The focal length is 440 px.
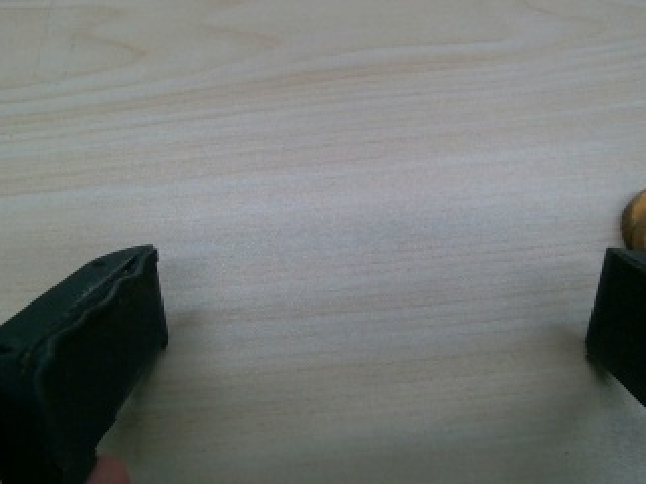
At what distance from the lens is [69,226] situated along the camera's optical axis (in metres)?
0.117

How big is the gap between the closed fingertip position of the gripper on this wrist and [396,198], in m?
0.020

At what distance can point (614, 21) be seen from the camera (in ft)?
0.472

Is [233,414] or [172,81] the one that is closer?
[233,414]

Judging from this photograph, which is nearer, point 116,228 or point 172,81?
point 116,228

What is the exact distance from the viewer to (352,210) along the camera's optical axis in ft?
0.379

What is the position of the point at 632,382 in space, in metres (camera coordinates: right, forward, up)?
(0.055, 0.075, -0.025)

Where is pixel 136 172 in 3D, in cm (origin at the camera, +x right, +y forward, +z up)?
(-5.2, 12.3, 1.9)

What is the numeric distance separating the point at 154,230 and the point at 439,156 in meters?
0.080

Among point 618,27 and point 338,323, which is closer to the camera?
point 338,323

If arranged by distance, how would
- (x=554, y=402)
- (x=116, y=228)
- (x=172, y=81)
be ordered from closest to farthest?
(x=554, y=402)
(x=116, y=228)
(x=172, y=81)

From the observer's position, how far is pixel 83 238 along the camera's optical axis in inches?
4.53

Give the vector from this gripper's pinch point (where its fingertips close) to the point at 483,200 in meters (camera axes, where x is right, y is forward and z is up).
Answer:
(0.029, 0.004, 0.018)

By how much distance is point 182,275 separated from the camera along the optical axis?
11.0 cm

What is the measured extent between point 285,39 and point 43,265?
0.325ft

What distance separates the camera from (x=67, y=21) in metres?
0.151

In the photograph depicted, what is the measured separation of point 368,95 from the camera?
133 millimetres

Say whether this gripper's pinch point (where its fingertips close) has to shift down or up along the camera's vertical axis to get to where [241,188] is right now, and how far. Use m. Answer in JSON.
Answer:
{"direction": "up", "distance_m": 0.021}

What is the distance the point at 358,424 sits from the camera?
0.093 m

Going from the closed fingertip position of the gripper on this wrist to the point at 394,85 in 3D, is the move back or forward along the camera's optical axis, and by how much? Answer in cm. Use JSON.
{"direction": "forward", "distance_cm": 2.2}

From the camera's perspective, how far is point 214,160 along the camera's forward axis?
0.124 metres

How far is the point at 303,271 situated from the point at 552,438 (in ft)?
0.216

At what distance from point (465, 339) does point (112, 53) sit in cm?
13.9

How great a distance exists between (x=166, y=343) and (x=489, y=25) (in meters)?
0.141

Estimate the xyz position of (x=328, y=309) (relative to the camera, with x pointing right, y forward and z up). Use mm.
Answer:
(1, 104, -16)

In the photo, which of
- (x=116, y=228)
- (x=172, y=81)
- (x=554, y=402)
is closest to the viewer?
(x=554, y=402)

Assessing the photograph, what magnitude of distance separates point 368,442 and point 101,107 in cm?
12.1
